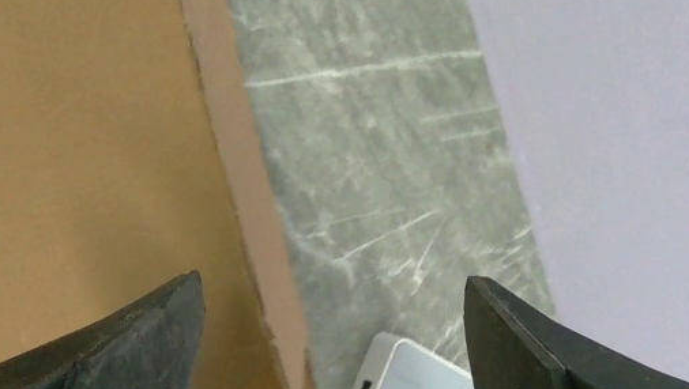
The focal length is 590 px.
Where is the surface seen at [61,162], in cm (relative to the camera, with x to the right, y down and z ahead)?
(-10.0, -1.1, 21.1)

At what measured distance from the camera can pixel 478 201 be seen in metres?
0.475

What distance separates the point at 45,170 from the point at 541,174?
0.393 m

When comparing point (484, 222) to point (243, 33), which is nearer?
point (243, 33)

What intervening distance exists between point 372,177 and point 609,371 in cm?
32.4

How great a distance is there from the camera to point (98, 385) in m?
0.089

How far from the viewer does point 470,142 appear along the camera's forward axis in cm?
46.6

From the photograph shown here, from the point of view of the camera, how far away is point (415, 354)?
40.4 cm

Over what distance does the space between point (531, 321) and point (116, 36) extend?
16.5cm

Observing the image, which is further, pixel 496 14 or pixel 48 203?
pixel 496 14

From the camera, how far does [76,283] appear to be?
22.3 cm

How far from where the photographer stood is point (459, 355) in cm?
46.7

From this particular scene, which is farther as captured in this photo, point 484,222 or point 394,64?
point 484,222

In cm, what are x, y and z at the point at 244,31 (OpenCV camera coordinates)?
(-5.6, -9.2, 33.9)

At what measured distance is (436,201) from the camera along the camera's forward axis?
1.456 feet

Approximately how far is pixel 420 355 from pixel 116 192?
0.261m

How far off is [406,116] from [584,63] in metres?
0.134

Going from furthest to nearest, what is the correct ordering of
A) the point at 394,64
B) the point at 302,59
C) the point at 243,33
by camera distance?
the point at 394,64 → the point at 302,59 → the point at 243,33

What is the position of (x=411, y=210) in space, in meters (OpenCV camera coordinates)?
(0.049, 0.012, 0.428)

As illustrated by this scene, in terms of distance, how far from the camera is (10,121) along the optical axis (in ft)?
0.680

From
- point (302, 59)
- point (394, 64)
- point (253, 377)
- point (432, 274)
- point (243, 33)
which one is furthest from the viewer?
point (432, 274)

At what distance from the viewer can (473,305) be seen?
5.50 inches

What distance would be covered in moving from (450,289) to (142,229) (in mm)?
293
